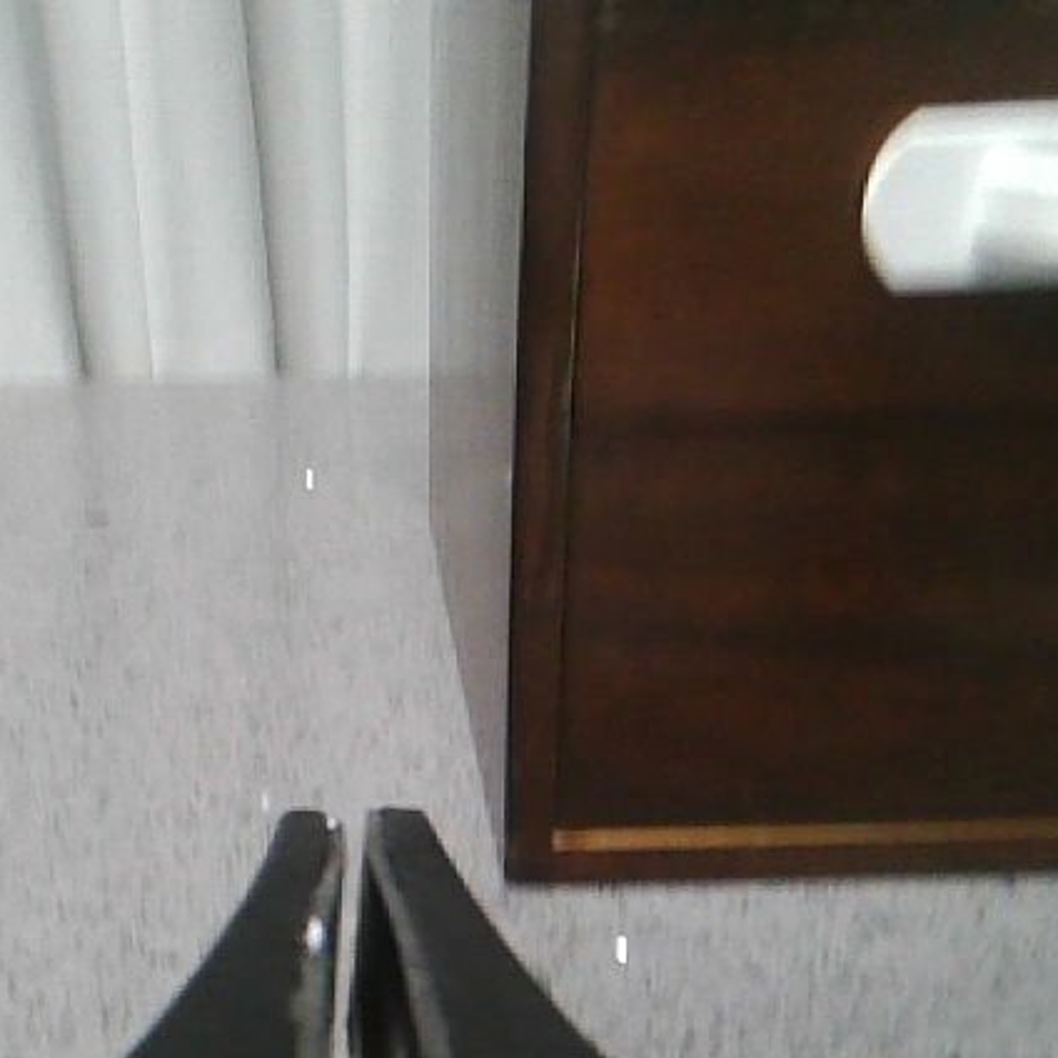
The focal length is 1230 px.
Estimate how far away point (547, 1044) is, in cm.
7.6
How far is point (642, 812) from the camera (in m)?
0.309
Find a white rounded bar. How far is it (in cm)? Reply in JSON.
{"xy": [1011, 188], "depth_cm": 23.7}
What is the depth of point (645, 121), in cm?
24.4
